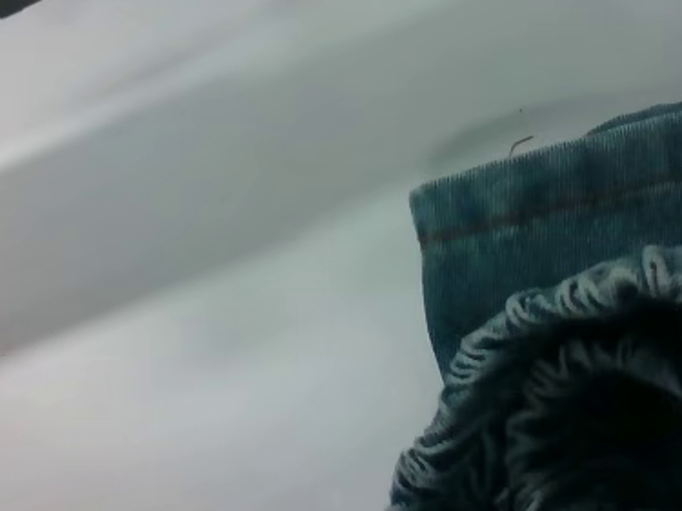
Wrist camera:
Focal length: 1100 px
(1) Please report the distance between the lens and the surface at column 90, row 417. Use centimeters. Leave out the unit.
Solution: 30.2
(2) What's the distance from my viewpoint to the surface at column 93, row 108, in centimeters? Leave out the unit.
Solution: 34.2
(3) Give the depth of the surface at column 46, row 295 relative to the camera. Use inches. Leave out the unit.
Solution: 12.6
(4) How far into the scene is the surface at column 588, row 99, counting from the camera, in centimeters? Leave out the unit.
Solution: 29.4
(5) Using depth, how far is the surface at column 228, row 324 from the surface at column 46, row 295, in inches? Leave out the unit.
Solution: 2.2
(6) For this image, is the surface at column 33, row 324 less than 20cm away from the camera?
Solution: No
